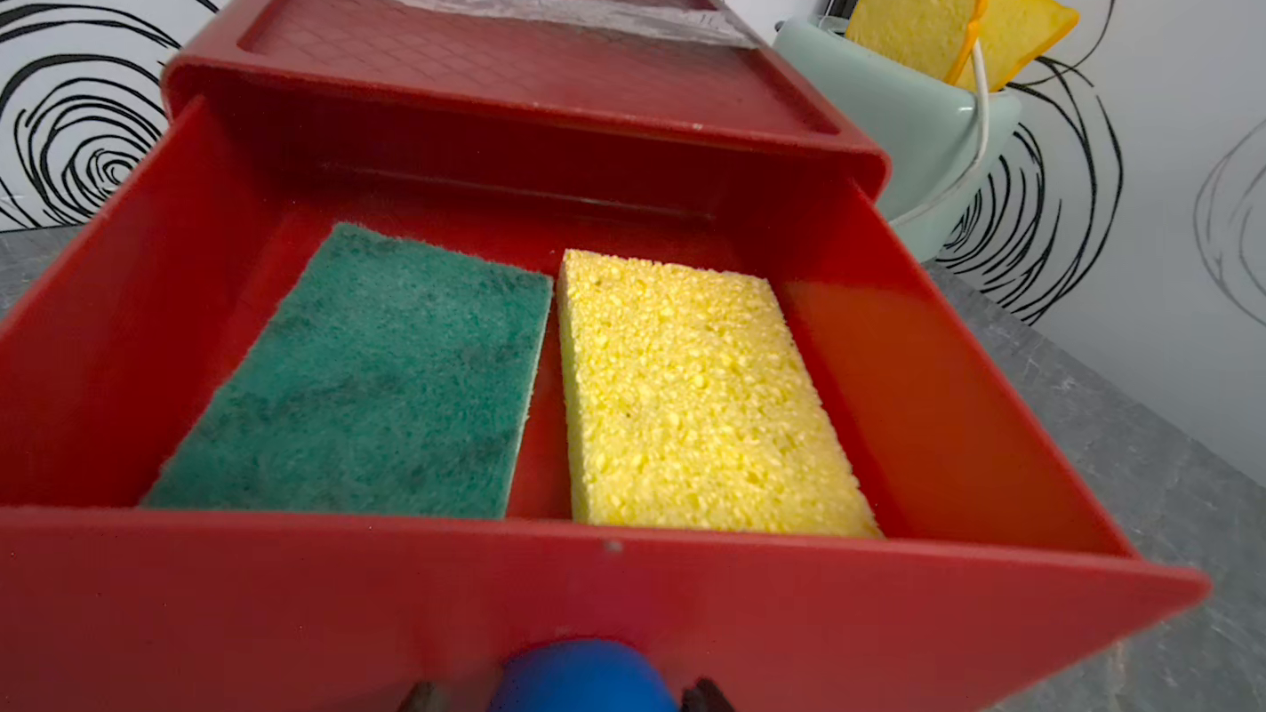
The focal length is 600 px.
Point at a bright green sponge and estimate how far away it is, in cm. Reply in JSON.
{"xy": [372, 404], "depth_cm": 14.3}
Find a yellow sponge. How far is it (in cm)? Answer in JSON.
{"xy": [699, 430], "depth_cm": 15.1}
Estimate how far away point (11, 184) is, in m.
0.442
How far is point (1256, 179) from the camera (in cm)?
47.0
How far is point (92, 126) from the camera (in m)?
0.449
